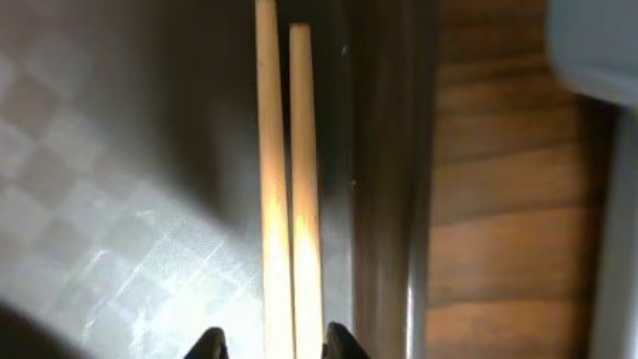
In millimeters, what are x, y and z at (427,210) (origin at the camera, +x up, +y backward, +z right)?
(-8, -122, 27)

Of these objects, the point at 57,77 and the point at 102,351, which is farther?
the point at 102,351

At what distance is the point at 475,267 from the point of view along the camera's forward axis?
131 millimetres

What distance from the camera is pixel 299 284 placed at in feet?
0.385

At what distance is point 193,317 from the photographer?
0.122 m

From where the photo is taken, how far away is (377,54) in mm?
109

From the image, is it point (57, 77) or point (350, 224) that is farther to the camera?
point (350, 224)

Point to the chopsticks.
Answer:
(305, 202)

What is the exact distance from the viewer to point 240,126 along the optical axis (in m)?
0.109

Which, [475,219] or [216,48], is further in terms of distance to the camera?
[475,219]

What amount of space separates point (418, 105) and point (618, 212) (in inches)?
2.47

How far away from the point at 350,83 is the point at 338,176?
0.023 meters

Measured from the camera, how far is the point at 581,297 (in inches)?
5.46

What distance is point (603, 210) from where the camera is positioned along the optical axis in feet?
0.430

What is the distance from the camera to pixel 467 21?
0.363 ft

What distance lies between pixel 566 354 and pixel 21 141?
162mm

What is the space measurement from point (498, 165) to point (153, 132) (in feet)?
0.283

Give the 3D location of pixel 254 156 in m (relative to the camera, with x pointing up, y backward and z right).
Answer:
(0.005, -0.111, -0.016)
